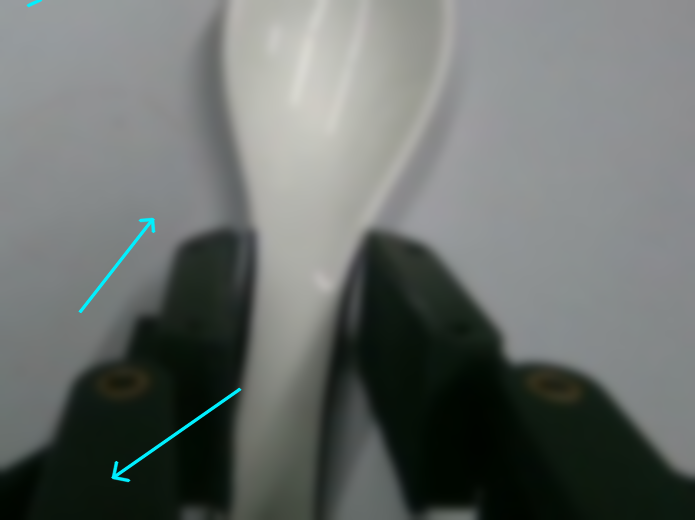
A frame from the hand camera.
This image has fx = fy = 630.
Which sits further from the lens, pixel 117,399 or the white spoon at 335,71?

The white spoon at 335,71.

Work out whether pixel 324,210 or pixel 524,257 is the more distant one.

Pixel 524,257.

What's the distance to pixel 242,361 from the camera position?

Approximately 92 mm.

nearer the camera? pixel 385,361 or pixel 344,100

Pixel 385,361.

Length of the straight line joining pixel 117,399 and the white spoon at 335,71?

Approximately 74 mm.

